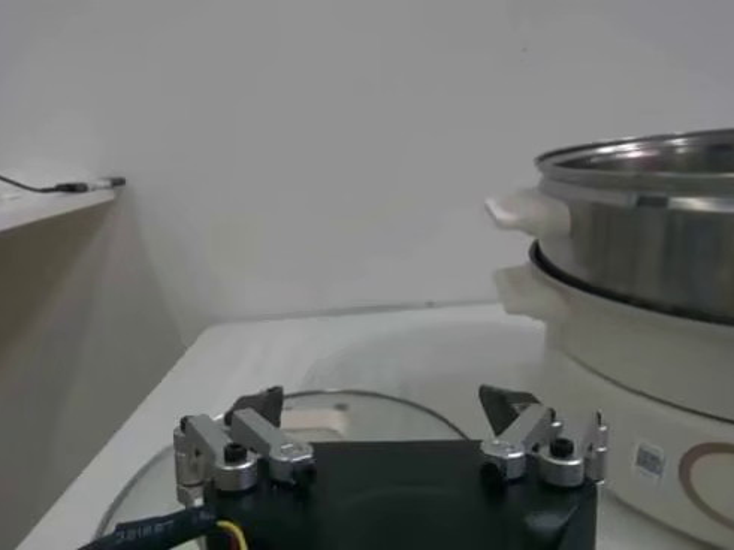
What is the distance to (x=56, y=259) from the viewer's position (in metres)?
0.717

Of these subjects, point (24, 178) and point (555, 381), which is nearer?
point (555, 381)

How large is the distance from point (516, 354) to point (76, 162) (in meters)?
0.633

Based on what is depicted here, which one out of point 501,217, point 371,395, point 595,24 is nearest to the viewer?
point 501,217

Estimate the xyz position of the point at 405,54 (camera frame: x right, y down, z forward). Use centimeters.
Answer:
(4.8, -27.3, 61.1)

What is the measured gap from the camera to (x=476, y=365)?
530mm

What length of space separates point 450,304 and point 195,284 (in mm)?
372

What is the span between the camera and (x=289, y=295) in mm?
713

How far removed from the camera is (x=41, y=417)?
80.1 cm

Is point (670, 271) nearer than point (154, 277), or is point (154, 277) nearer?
point (670, 271)

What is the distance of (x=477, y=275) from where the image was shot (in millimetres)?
689

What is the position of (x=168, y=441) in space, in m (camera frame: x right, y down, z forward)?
(-0.182, 0.152, 0.442)

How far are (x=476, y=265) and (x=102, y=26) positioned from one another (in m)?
0.581

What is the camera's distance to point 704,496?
0.877 feet

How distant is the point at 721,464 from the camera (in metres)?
0.261

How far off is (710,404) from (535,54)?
480 mm

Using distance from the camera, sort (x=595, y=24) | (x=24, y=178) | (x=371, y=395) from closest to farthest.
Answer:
(x=371, y=395)
(x=595, y=24)
(x=24, y=178)

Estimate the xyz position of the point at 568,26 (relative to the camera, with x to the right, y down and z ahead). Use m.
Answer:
(0.241, -0.297, 0.591)

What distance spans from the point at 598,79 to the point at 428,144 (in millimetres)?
219

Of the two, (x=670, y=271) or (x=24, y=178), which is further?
(x=24, y=178)

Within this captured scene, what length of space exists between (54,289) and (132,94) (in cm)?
31.9

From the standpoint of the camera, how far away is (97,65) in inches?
24.98

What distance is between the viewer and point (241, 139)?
2.142ft
